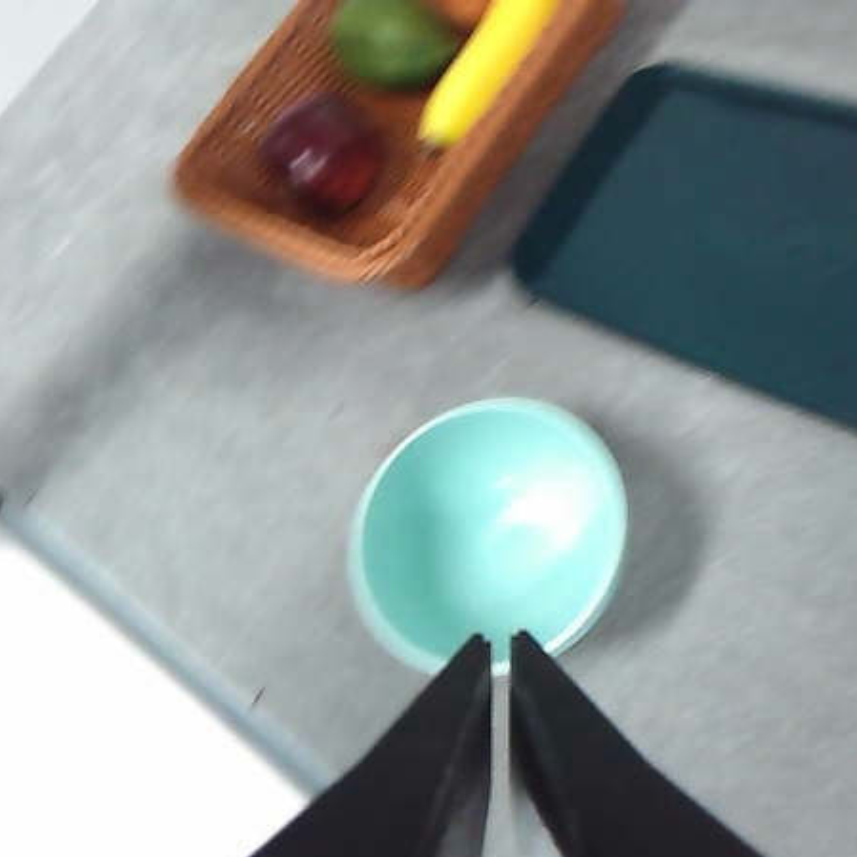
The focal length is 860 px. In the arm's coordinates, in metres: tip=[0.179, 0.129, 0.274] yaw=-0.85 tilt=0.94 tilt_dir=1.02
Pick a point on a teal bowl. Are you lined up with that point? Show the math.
Teal bowl: at (489, 533)
Going straight down, the gripper lands at: (743, 836)
Offset right in the image ≈ -0.099 m
Offset up in the image ≈ 0.133 m
Image right, in the arm's axes = (cos(yaw), sin(yaw)) = (cos(-0.85), sin(-0.85)) = (0.660, -0.751)
Image up, in the arm's axes = (-sin(yaw), cos(yaw)) = (0.751, 0.660)
Move = offset right · image right + offset up · image up = -0.099 · (0.660, -0.751) + 0.133 · (0.751, 0.660) = (0.035, 0.162) m
New position = tip + move = (0.179, 0.129) + (0.035, 0.162) = (0.214, 0.291) m
Length of the move = √(0.035² + 0.162²) = 0.166 m
Lined up (within 0.02 m)? 0.166 ≥ 0.02, so no
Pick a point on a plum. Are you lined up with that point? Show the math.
Plum: at (323, 151)
Going straight down, the gripper lands at: (743, 836)
Offset right in the image ≈ -0.175 m
Offset up in the image ≈ 0.355 m
Image right, in the arm's axes = (cos(yaw), sin(yaw)) = (cos(-0.85), sin(-0.85)) = (0.660, -0.751)
Image up, in the arm's axes = (-sin(yaw), cos(yaw)) = (0.751, 0.660)
Move = offset right · image right + offset up · image up = -0.175 · (0.660, -0.751) + 0.355 · (0.751, 0.660) = (0.151, 0.366) m
New position = tip + move = (0.179, 0.129) + (0.151, 0.366) = (0.330, 0.495) m
Length of the move = √(0.151² + 0.366²) = 0.396 m
Lined up (within 0.02 m)? 0.396 ≥ 0.02, so no
